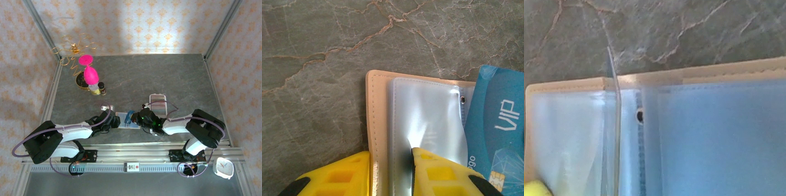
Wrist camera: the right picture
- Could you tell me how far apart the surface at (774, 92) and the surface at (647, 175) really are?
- 2.1 in
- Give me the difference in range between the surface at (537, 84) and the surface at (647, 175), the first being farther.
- 2.4 in
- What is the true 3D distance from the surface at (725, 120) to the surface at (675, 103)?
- 0.8 in
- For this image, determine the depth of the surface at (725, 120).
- 4.4 in
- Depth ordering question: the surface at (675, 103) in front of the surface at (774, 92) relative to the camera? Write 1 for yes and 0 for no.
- 0
